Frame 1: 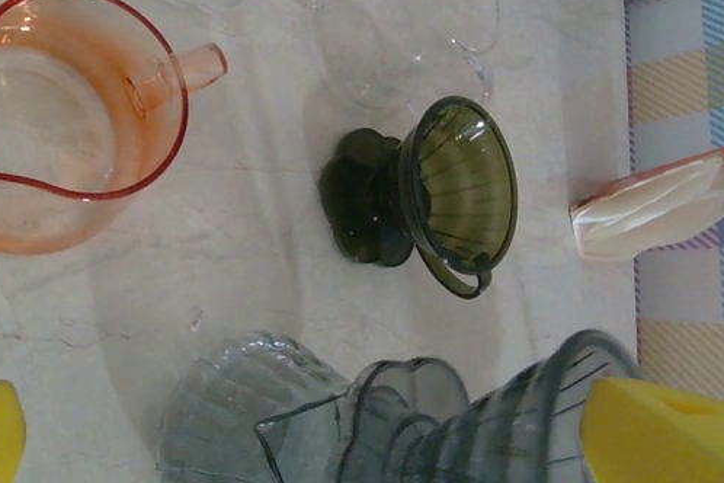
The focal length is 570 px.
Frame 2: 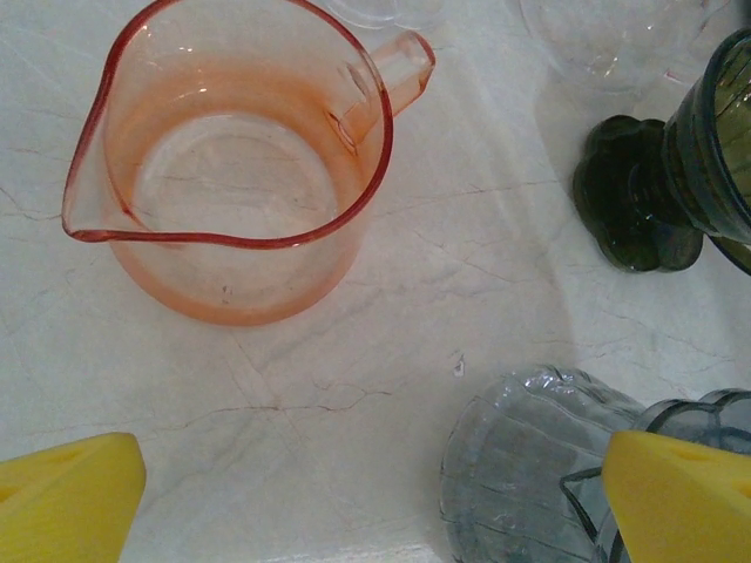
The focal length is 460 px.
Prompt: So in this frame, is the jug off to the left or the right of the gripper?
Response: Left

